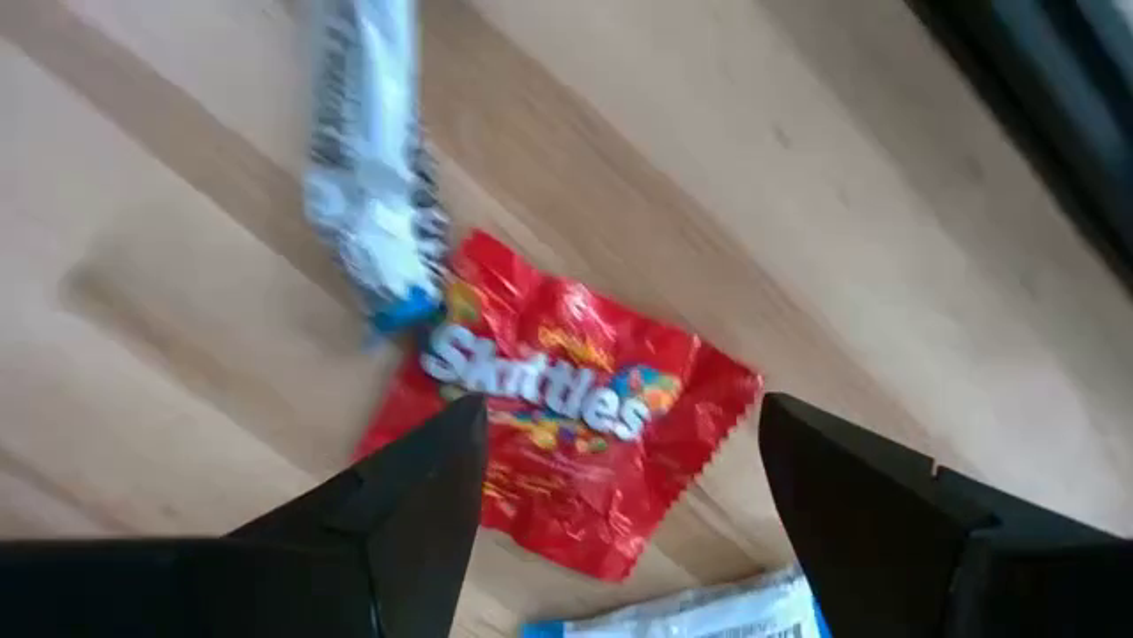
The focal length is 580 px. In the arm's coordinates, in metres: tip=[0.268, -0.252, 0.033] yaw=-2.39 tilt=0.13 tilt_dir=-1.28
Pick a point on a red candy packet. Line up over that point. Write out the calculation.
Red candy packet: at (620, 399)
Where the gripper would land: (610, 354)
Offset right in the picture: about 0.003 m
Offset up in the picture: about -0.011 m
Picture right, in the arm's axes = (cos(yaw), sin(yaw)) = (cos(-2.39), sin(-2.39)) = (-0.731, -0.683)
Picture up, in the arm's axes = (-sin(yaw), cos(yaw)) = (0.683, -0.731)
Move = offset right * picture right + offset up * picture up = 0.003 * (-0.731, -0.683) + (-0.011) * (0.683, -0.731) = (-0.010, 0.006) m
New position = tip + move = (0.268, -0.252) + (-0.010, 0.006) = (0.258, -0.246) m
Distance to move = sqrt((-0.010)^2 + 0.006^2) = 0.012 m
Lined up to begin with (within 0.02 m)? 0.012 < 0.02, so yes
